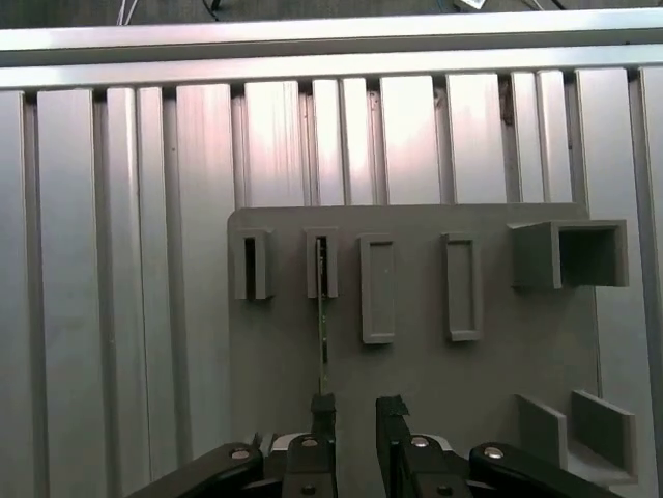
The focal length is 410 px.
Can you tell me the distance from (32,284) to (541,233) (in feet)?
0.91

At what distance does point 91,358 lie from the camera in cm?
23.0

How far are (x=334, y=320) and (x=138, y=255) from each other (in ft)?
0.39

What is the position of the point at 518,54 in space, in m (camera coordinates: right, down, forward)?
(0.113, -0.120, 0.244)

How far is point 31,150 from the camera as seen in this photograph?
0.24 m

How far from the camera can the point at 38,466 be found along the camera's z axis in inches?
8.97

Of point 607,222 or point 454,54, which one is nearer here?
point 607,222

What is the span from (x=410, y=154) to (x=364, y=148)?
0.03 m

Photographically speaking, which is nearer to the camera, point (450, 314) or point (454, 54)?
point (450, 314)

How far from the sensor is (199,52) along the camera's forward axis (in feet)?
0.79

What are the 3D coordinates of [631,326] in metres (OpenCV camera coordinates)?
(0.178, 0.042, 0.240)

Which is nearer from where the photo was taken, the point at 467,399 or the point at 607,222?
the point at 607,222

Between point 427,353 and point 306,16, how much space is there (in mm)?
1103

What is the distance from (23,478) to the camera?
0.23 m

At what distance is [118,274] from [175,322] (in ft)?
0.14

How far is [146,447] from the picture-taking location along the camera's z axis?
0.753 feet

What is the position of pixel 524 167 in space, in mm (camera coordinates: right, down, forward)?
(116, -52, 243)

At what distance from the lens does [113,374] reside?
0.23 m

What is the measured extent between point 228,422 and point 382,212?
14.7cm

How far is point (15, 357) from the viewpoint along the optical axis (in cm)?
22.9

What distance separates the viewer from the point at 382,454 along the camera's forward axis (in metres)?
0.13
